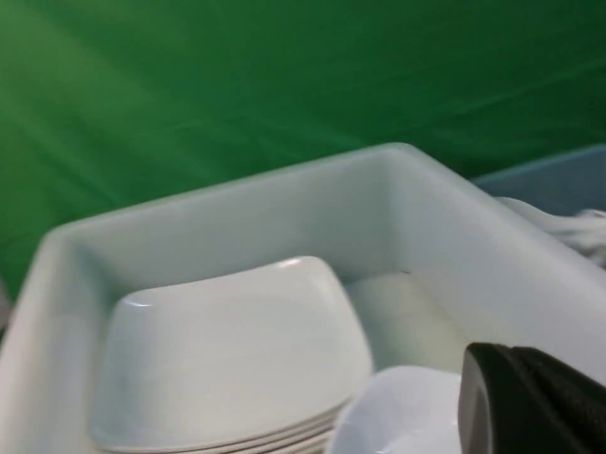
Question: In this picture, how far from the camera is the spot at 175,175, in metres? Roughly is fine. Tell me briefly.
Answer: 0.61 m.

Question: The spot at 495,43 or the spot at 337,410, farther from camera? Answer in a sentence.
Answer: The spot at 495,43 is the farther one.

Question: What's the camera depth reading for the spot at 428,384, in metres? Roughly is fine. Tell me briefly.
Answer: Roughly 0.38 m from the viewpoint.

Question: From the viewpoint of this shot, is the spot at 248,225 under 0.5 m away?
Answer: No

